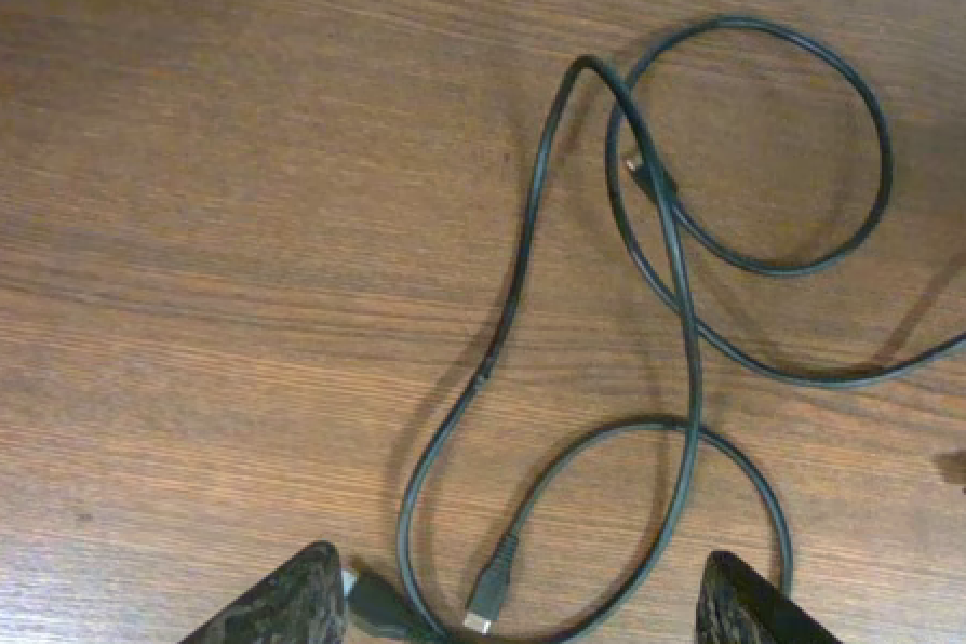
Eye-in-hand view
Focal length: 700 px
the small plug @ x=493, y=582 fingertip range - 0.245 metres
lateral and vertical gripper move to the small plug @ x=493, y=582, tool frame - left by 0.019 metres, down by 0.174 metres
